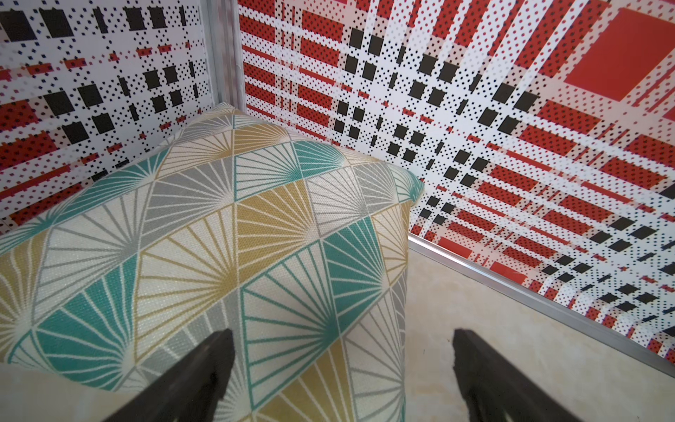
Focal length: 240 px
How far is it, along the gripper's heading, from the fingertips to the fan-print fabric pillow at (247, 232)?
Roughly 10.5 centimetres ahead of the tips.
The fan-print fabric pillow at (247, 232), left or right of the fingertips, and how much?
That's 7.8 centimetres to the left.
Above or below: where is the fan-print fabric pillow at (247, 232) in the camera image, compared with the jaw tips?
The fan-print fabric pillow at (247, 232) appears above the jaw tips in the camera image.
